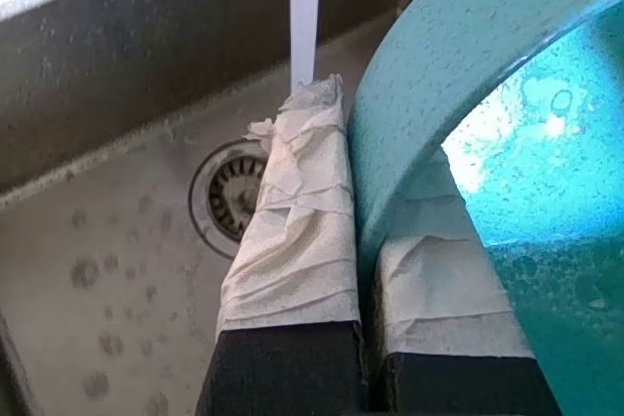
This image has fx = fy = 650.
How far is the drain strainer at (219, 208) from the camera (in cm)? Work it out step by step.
True size ≈ 10.3 cm
Opposite edges: (210, 247), (236, 141)
Size in the image = √((236 − 210)² + (247 − 141)²) = 109 px
Depth = focal length × true size / size in the image = 650 × 10.3 / 109 = 61.4 cm
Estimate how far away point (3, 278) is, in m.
0.541
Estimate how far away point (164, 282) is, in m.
0.550
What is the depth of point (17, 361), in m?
0.512
